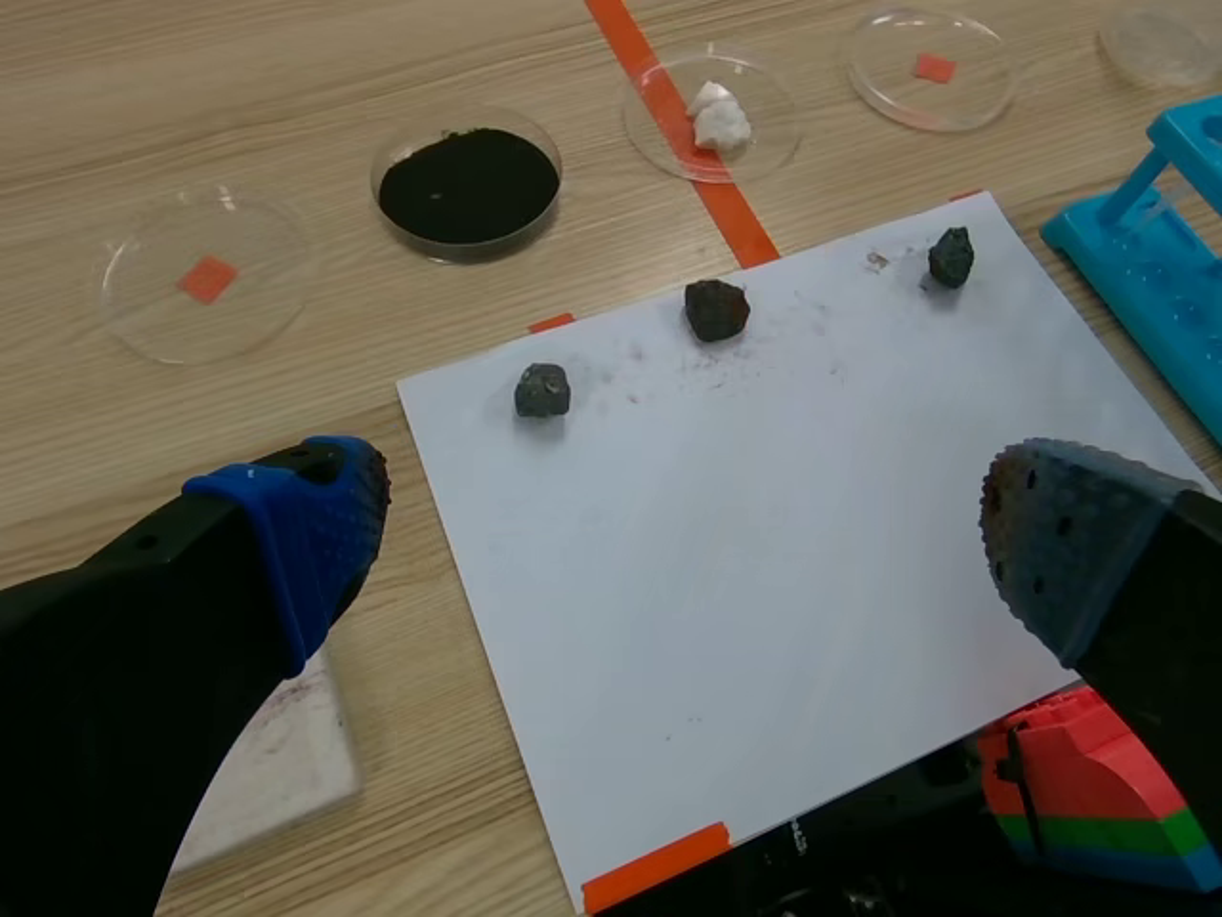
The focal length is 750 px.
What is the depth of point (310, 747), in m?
0.239
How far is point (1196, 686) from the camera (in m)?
0.075
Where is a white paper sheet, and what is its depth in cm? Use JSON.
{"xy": [739, 612], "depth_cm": 27.8}
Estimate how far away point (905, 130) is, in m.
0.388
